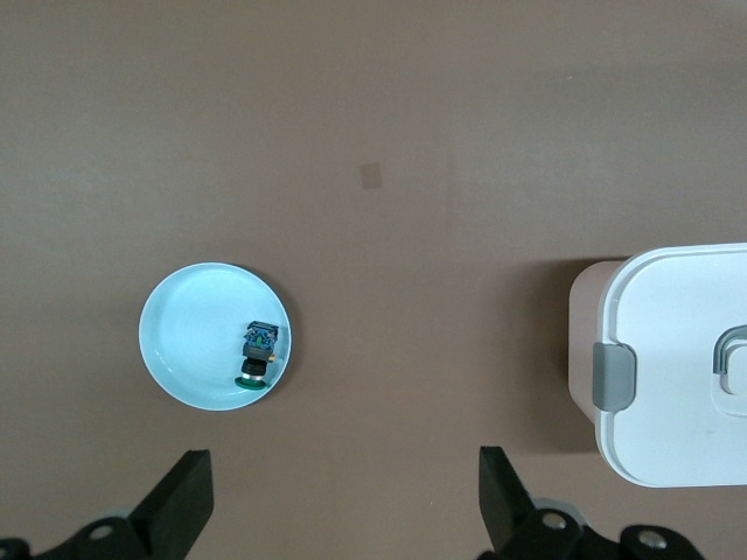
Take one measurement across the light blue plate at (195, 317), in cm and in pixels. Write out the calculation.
True span: about 18.1 cm
Edge pixels: (163, 388), (266, 285)
Apparent span = sqrt((266 - 163)^2 + (388 - 285)^2) = 146 px
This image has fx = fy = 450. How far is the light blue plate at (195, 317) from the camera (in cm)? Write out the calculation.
Depth = focal length * true span / apparent span = 450 * 18.1 / 146 = 55.8 cm
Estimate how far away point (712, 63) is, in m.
0.53
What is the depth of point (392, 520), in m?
0.60
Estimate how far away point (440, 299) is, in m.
0.56
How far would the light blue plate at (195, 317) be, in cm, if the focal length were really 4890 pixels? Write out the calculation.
Depth = focal length * true span / apparent span = 4890 * 18.1 / 146 = 606.2 cm
